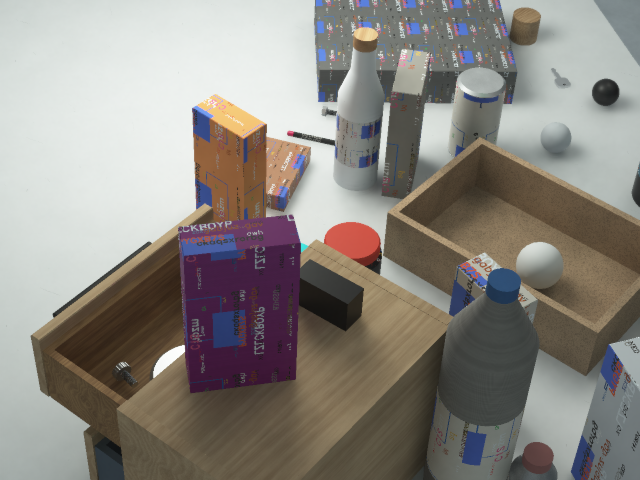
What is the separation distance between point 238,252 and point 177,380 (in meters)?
0.182

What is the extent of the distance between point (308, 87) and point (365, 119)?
26.7 cm

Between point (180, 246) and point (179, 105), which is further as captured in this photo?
point (179, 105)

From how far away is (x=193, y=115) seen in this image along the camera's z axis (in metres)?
1.515

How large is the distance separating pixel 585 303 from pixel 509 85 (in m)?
0.408

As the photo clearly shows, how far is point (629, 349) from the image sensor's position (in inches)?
47.48

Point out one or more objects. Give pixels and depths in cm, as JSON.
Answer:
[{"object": "bottle", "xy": [482, 385], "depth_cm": 116.0}, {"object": "block", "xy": [330, 295], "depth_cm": 118.2}]

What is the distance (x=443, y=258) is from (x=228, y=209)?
0.278m

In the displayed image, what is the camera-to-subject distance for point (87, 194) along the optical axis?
5.416 feet

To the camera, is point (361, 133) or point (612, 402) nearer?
point (612, 402)

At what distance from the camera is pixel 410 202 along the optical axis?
61.08 inches

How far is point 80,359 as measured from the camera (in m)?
1.254

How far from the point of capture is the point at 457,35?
185.0cm

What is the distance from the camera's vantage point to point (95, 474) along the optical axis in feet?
4.218

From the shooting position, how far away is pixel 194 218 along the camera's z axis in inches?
52.34

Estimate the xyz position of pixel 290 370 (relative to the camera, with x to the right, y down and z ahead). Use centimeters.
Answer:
(-2.7, 12.0, 114.2)

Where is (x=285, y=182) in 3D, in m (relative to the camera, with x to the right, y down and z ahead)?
(-0.046, -0.076, 1.645)

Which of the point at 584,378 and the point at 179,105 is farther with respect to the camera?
the point at 179,105
